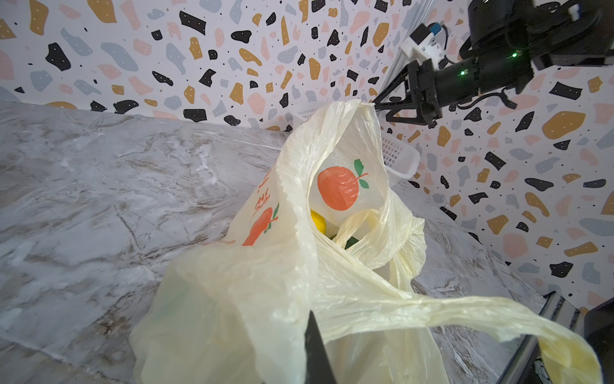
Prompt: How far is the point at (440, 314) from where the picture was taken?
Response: 4.7 inches.

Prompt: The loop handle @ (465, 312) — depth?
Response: 4.7 inches.

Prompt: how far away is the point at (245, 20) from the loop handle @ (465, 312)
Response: 25.8 inches.

